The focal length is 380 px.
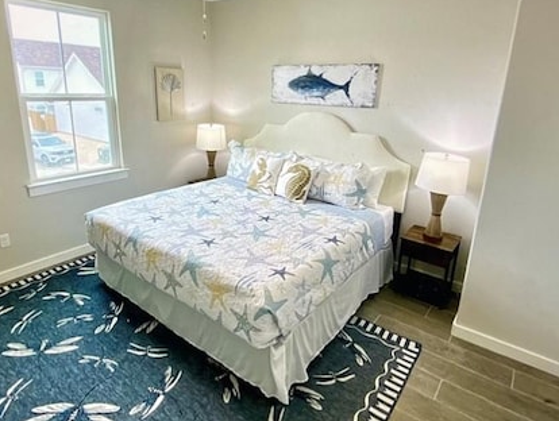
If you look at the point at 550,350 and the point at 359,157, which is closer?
the point at 550,350

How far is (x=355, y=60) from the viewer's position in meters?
3.42

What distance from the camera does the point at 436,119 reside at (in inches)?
123

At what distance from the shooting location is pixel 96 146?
3.53 meters

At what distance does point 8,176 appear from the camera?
114 inches

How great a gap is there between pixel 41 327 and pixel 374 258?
245 centimetres

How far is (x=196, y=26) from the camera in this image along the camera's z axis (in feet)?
13.5

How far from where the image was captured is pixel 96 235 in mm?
2692

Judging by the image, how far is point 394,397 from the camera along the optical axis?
2145mm

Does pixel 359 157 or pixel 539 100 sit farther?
pixel 359 157

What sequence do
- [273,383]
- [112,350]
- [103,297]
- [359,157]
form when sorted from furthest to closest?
[359,157]
[103,297]
[112,350]
[273,383]

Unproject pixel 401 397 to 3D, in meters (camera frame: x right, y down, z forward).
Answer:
(0.67, 1.04, 2.15)

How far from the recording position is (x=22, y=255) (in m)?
3.10

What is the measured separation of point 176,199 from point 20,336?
4.71ft

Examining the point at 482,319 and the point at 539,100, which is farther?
the point at 482,319

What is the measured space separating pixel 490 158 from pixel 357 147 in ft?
4.19

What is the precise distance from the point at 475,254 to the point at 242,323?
1.63 meters

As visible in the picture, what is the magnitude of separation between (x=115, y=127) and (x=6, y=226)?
1297 mm

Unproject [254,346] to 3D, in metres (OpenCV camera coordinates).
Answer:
(-0.13, 0.68, 1.90)

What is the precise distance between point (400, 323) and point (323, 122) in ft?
6.30

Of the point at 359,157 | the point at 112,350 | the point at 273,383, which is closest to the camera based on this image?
the point at 273,383

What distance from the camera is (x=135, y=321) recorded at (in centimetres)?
263

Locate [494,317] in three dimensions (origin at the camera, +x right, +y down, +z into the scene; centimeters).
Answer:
(140, 70, 256)
